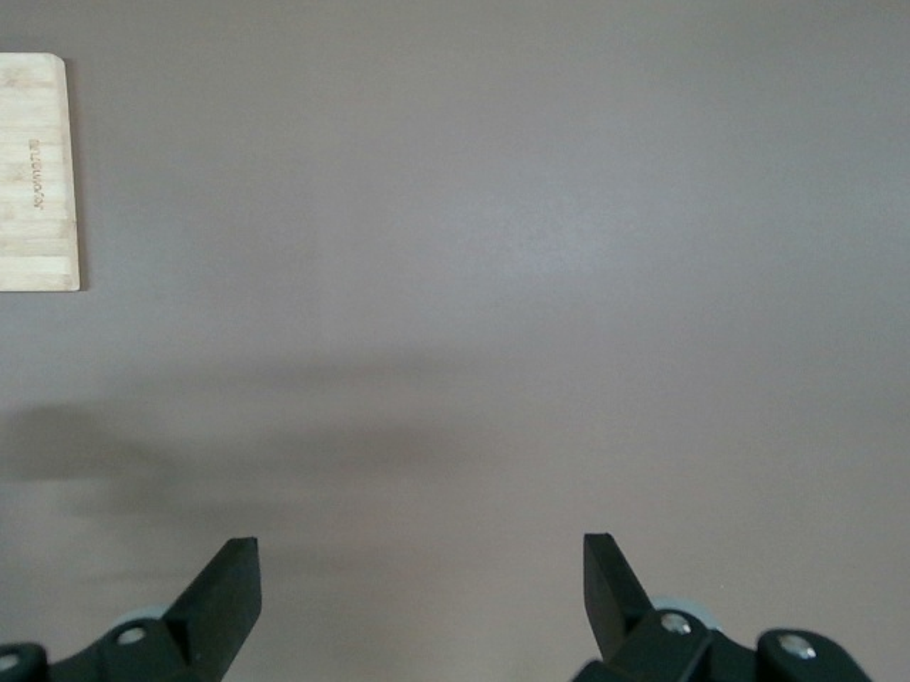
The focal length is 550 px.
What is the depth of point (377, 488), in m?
0.608
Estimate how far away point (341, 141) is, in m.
0.573
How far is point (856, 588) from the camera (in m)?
0.617
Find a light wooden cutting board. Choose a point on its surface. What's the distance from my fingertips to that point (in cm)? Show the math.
Where the fingertips would meet: at (422, 543), depth ≈ 16.4 cm
Light wooden cutting board: at (39, 256), depth ≈ 56.9 cm
Forward = object depth − fingertip depth = 56.9 − 16.4 = 40.5 cm
Right of the fingertips ≈ -42.7 cm
Down from the fingertips ≈ -15.1 cm
Total distance = √(forward² + right² + down²) = √(40.5² + (-42.7)² + (-15.1)²) = 60.8 cm
